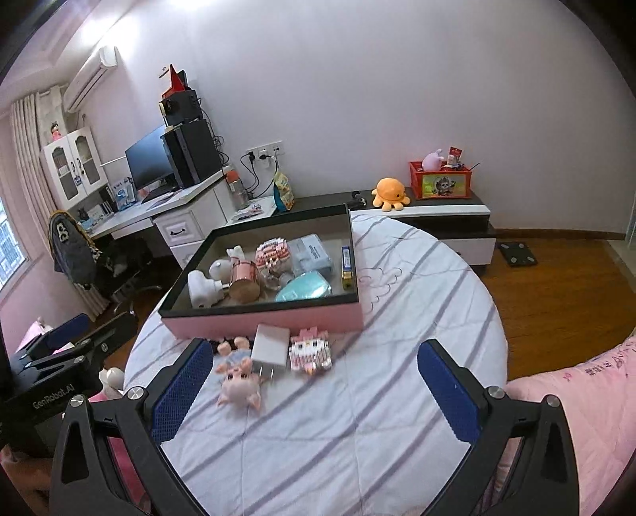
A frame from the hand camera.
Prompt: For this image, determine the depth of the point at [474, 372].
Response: 7.6 inches.

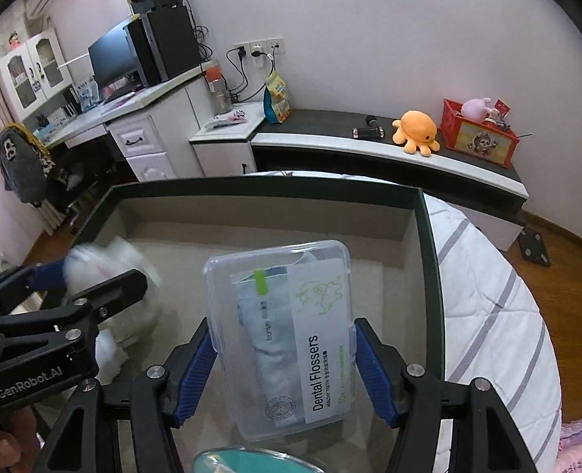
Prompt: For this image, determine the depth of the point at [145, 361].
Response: 5.7 inches.

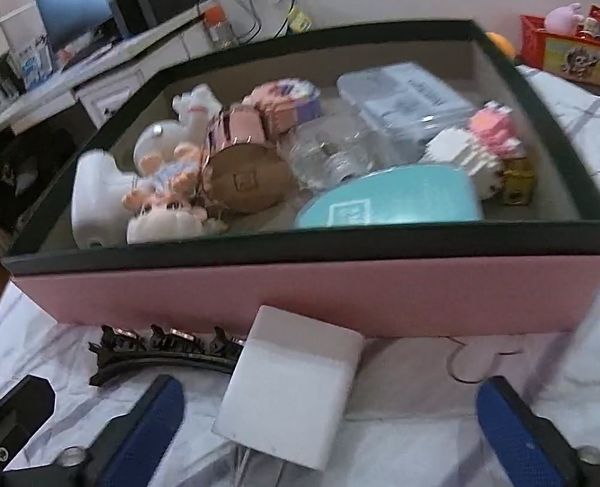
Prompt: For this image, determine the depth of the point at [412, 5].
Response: 40.7 inches.

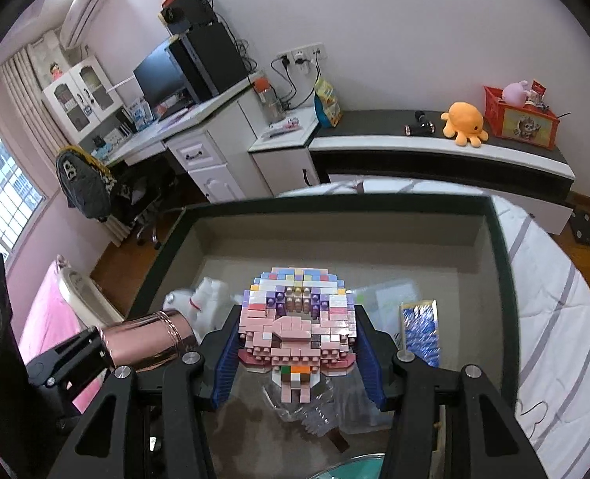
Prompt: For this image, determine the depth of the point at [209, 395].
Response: 2.3 inches.

